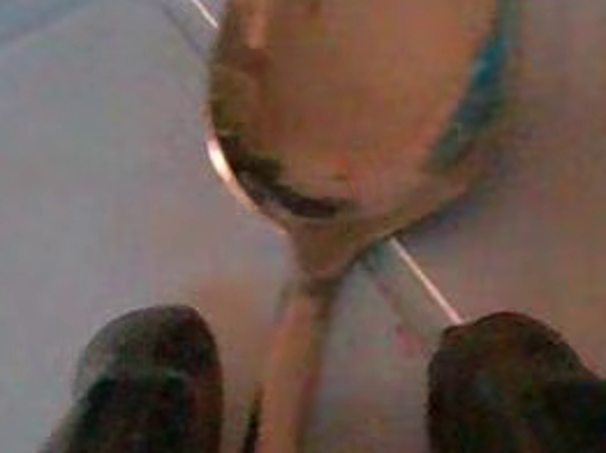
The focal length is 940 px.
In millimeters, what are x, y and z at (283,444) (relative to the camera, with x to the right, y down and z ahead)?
(-2, 24, 102)

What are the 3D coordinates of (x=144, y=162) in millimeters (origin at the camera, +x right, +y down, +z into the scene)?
(-21, -9, 125)

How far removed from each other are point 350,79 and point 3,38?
0.194 feet

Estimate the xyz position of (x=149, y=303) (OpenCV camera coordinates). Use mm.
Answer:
(-18, 9, 110)

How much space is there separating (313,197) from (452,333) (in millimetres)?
24

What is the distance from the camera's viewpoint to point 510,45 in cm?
12.6

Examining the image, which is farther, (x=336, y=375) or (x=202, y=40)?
(x=202, y=40)

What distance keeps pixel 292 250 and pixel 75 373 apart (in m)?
0.031

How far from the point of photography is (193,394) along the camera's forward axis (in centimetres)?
8.6

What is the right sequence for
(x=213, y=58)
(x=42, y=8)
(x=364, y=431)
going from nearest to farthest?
(x=364, y=431) → (x=213, y=58) → (x=42, y=8)

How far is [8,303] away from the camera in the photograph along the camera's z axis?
114 millimetres

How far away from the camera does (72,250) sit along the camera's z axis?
0.117 meters

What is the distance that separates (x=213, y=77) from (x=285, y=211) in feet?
0.071

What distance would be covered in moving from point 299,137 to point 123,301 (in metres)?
0.030

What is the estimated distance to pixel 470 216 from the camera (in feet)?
0.389

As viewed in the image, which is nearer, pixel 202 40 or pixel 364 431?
pixel 364 431

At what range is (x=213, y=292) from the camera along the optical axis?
11.5cm

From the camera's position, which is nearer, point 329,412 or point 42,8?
point 329,412

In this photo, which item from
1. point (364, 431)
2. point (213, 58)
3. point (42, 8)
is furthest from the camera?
point (42, 8)

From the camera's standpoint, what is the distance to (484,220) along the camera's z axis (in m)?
0.117

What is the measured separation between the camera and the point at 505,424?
3.17 inches

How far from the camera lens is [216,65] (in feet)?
0.413
